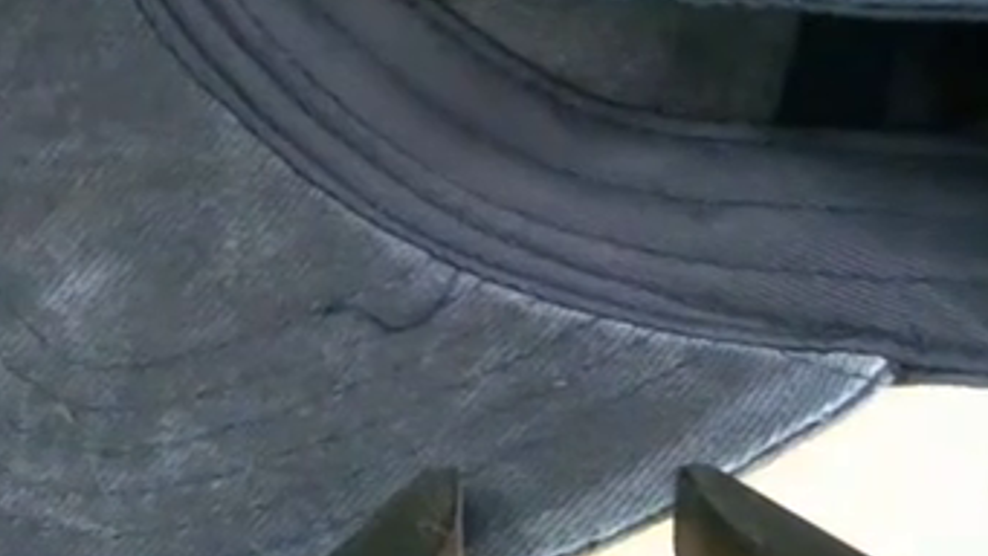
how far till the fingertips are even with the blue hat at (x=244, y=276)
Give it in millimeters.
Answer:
About 20 millimeters along the axis.
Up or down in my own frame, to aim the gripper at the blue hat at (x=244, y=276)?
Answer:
It's up.
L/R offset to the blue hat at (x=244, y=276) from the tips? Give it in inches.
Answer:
It's 1.7 inches left.
